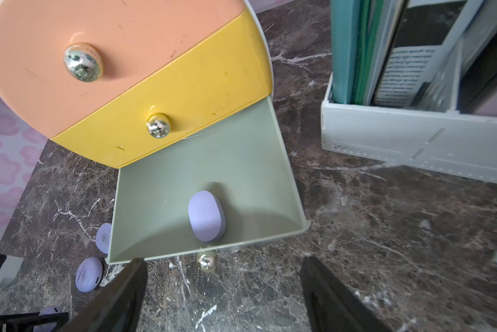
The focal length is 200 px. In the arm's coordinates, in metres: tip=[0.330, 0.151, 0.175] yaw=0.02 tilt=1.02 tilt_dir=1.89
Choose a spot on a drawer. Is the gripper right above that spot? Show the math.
Drawer: at (218, 79)
Spot straight below the gripper: (282, 269)
Offset right in the image: about -0.010 m
Offset up in the image: about 0.136 m
Image right, in the arm's axes = (cos(yaw), sin(yaw)) = (cos(0.02), sin(0.02)) = (1.000, 0.020)
Image up, in the arm's axes = (-sin(yaw), cos(yaw)) = (-0.020, 1.000)
Move = offset right * image right + offset up * image up = -0.010 * (1.000, 0.020) + 0.136 * (-0.020, 1.000) = (-0.013, 0.136) m
Target = tip + move = (0.330, 0.151) + (-0.013, 0.136) = (0.317, 0.287) m
Distance to move = sqrt((-0.013)^2 + 0.136^2) = 0.137 m
Lined up (within 0.02 m)? 0.137 >= 0.02, so no
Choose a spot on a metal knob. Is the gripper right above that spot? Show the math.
Metal knob: at (82, 58)
Spot straight below the gripper: (282, 269)
Offset right in the image: about -0.074 m
Offset up in the image: about 0.112 m
Image right, in the arm's axes = (cos(yaw), sin(yaw)) = (cos(0.02), sin(0.02)) = (1.000, 0.020)
Image up, in the arm's axes = (-sin(yaw), cos(yaw)) = (-0.020, 1.000)
Move = offset right * image right + offset up * image up = -0.074 * (1.000, 0.020) + 0.112 * (-0.020, 1.000) = (-0.076, 0.111) m
Target = tip + move = (0.330, 0.151) + (-0.076, 0.111) = (0.254, 0.262) m
Distance to move = sqrt((-0.076)^2 + 0.111^2) = 0.135 m
Lined up (within 0.02 m)? 0.135 >= 0.02, so no
